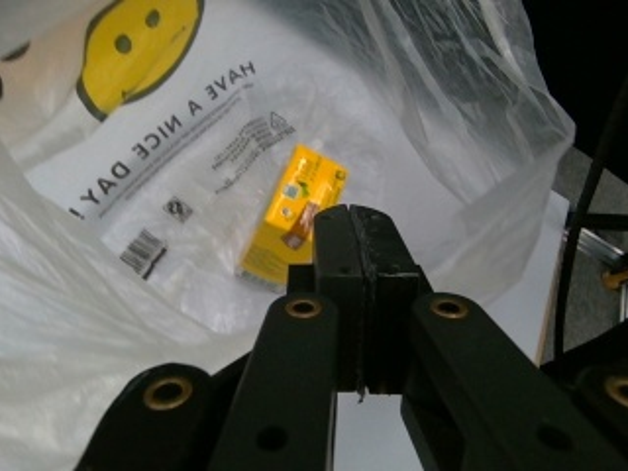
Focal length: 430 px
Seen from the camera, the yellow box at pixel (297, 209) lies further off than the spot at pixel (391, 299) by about 178 millimetres.
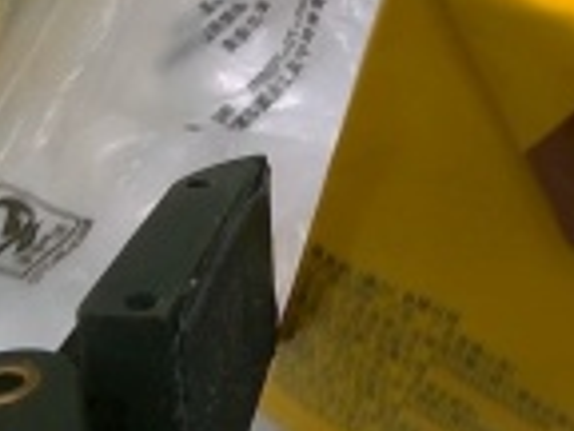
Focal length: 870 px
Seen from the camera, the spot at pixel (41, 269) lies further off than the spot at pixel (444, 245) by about 81 millimetres.
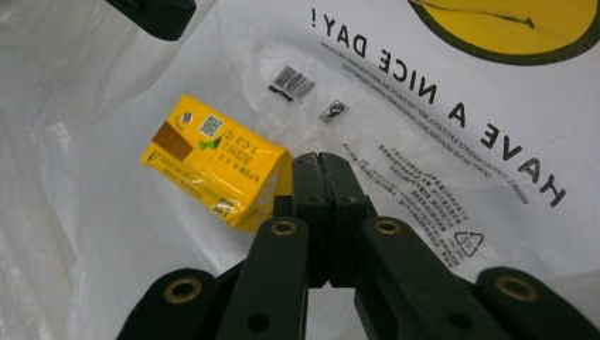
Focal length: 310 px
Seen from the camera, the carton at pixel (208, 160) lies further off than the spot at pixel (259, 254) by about 71 millimetres.
